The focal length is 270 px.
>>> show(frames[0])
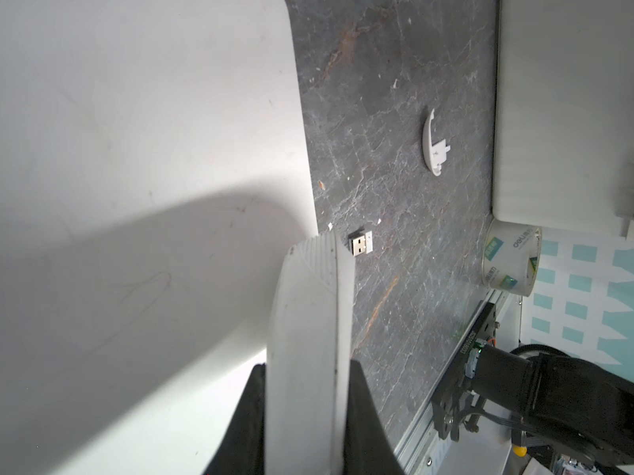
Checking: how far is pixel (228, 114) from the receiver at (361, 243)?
about 12.0 centimetres

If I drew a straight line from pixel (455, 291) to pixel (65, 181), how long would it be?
about 36.2 centimetres

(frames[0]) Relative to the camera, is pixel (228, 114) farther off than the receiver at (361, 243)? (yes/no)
no

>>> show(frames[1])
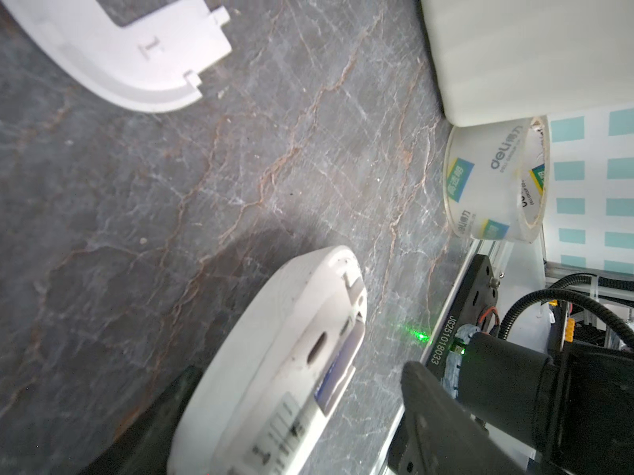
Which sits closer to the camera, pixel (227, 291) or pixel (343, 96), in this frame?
pixel (227, 291)

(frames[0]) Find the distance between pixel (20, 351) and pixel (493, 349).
about 44.9 centimetres

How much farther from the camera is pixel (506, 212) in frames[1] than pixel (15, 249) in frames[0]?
13.6 centimetres

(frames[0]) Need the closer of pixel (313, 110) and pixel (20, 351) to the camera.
pixel (20, 351)

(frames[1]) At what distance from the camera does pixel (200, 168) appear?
about 9.4 centimetres

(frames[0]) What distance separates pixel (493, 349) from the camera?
about 37.1 centimetres

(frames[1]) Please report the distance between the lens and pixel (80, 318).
about 7.5 centimetres

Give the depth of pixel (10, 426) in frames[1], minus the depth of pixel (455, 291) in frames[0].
-26.6 centimetres

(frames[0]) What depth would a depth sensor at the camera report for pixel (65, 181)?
about 7.3 centimetres

